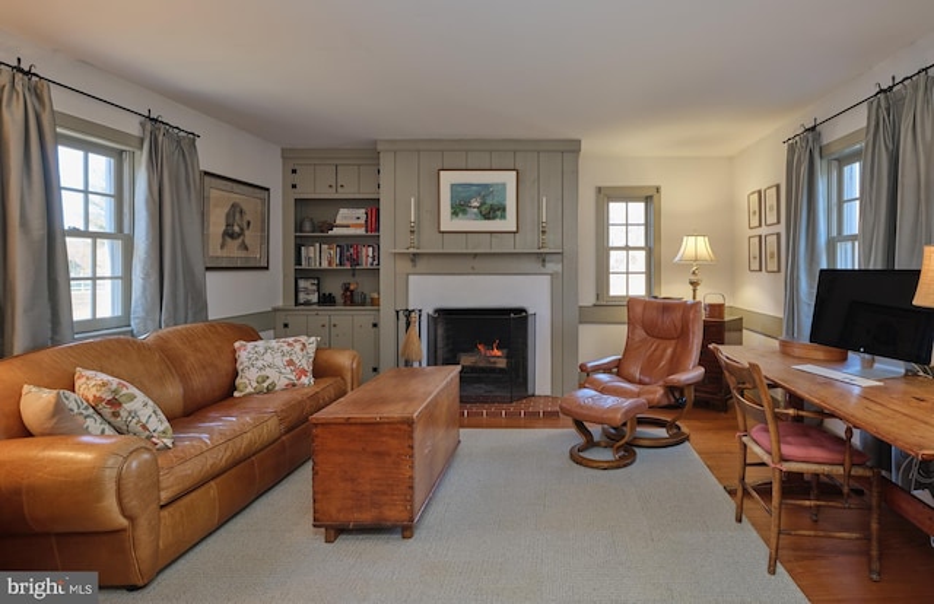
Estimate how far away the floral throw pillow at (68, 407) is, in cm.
215.0
